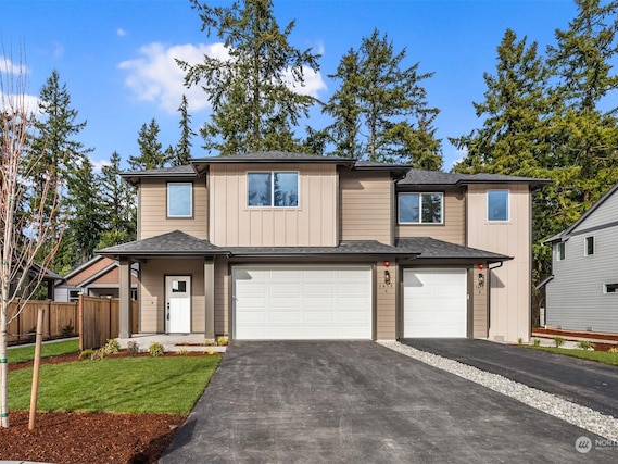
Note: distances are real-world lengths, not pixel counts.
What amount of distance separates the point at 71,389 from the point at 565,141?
2954 cm

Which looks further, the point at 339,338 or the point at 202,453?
the point at 339,338

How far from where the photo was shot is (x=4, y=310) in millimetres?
4364

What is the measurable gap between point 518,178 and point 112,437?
45.5ft

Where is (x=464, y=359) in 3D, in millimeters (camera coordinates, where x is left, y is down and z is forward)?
(-3502, 2863, 9364)

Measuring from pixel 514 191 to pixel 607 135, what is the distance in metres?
14.5

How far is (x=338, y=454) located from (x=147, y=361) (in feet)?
19.6

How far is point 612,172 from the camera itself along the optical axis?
24.2 m

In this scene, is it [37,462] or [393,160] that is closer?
[37,462]

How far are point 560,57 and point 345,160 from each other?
82.1ft

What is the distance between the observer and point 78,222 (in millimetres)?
36758

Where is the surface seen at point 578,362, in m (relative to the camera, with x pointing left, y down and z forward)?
(-6.11, 2.96, 9.43)

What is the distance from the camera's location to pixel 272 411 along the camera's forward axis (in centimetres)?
546

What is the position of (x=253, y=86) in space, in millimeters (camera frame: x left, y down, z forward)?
(3321, -8739, 24917)

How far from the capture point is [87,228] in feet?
124

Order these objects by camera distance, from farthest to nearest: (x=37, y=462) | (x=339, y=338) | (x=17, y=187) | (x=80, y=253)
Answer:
(x=80, y=253)
(x=339, y=338)
(x=17, y=187)
(x=37, y=462)

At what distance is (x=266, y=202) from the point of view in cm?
1254

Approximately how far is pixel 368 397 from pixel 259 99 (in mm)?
21965

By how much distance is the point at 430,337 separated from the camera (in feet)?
42.0

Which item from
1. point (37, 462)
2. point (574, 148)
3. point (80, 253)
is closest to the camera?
point (37, 462)

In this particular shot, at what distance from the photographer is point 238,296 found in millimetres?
12084

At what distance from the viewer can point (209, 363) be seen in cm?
858

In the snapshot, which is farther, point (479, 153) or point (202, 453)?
point (479, 153)
